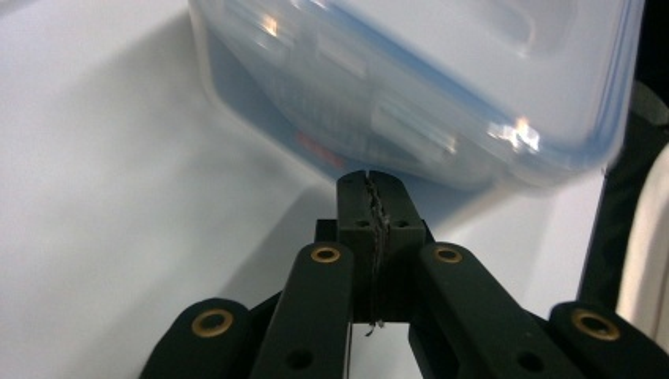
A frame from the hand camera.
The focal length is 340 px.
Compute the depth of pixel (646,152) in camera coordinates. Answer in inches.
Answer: 9.3
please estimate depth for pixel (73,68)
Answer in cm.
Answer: 12.8
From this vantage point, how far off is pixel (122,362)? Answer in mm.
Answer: 93
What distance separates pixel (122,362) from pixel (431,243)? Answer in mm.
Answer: 89
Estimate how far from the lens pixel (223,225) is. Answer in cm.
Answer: 11.6
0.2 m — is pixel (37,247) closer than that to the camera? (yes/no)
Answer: Yes
